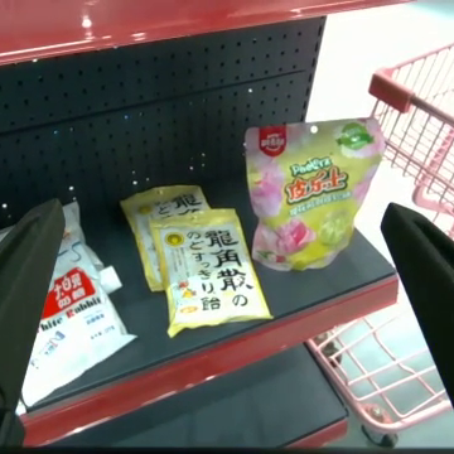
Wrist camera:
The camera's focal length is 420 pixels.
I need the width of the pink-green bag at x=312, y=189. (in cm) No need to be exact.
16 cm
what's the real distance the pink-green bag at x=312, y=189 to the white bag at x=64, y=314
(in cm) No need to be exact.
34 cm
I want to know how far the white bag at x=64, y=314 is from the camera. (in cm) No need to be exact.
50 cm
